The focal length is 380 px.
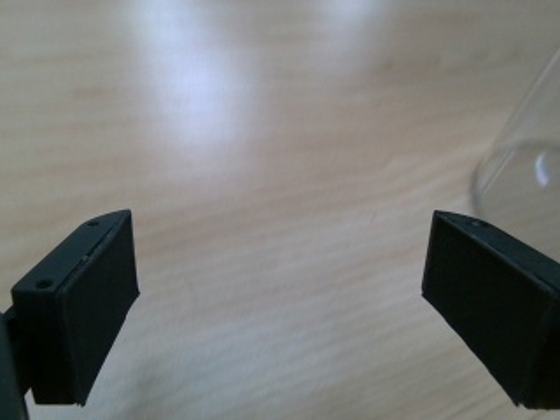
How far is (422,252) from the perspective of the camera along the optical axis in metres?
0.17

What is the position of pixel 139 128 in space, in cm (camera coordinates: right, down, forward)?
(-7.5, -4.3, 19.5)

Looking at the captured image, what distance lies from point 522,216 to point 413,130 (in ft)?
0.25

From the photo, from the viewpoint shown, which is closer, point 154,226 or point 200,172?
point 154,226

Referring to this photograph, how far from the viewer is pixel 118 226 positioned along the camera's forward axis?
0.271 ft

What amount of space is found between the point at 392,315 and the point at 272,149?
3.96 inches

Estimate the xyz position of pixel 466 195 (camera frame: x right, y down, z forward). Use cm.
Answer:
(9.5, -0.8, 20.4)

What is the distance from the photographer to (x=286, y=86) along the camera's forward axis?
24.2 centimetres

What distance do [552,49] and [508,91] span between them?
107 mm

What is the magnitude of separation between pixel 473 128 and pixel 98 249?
0.24 meters

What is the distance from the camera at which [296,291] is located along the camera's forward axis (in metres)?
0.15

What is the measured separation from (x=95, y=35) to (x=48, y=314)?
249 mm

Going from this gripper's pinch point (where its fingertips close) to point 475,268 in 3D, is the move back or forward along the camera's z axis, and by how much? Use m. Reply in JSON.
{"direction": "back", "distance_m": 0.030}

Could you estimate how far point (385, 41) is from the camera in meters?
0.31

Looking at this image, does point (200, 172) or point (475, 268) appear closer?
point (475, 268)

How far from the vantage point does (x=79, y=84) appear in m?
0.21

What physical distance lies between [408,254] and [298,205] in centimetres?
5.3

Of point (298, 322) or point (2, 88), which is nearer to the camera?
point (298, 322)

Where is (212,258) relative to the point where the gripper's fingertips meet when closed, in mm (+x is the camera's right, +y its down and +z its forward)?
(-27, 12, 39)

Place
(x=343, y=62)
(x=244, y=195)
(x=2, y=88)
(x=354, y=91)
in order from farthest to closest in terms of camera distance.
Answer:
(x=343, y=62)
(x=354, y=91)
(x=2, y=88)
(x=244, y=195)

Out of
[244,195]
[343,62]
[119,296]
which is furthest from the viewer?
[343,62]

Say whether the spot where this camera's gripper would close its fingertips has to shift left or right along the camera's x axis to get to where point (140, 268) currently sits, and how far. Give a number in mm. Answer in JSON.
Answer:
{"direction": "left", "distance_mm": 54}

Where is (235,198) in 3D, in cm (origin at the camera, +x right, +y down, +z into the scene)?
(-2.1, -0.5, 17.5)

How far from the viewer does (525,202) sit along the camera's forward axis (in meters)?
0.19

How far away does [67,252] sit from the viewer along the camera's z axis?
0.07 meters

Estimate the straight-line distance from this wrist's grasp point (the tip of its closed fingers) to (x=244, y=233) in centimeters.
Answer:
5.2

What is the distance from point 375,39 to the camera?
0.31 metres
